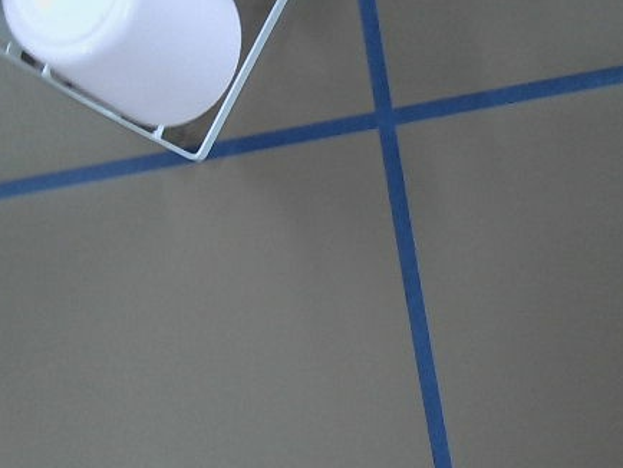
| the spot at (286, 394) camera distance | 0.39 m |
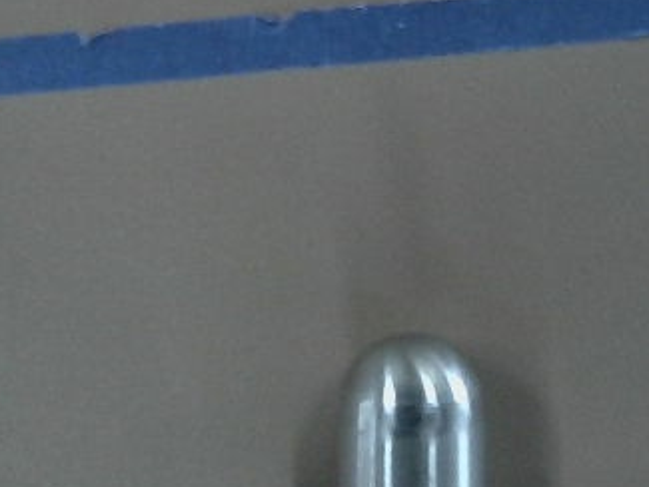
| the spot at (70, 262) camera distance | 0.17 m |
